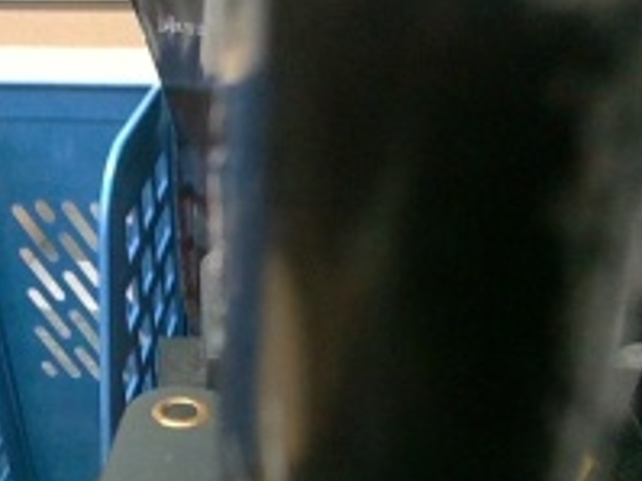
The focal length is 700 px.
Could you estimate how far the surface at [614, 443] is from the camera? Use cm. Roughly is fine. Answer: ~131cm
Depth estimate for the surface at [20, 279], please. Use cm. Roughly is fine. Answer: ~27cm
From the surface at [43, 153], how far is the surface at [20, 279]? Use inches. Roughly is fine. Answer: ~2in
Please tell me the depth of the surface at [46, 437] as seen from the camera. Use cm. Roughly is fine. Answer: ~31cm
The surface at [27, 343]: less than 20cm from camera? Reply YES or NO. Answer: NO
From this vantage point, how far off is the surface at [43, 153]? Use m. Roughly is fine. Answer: ~0.24m
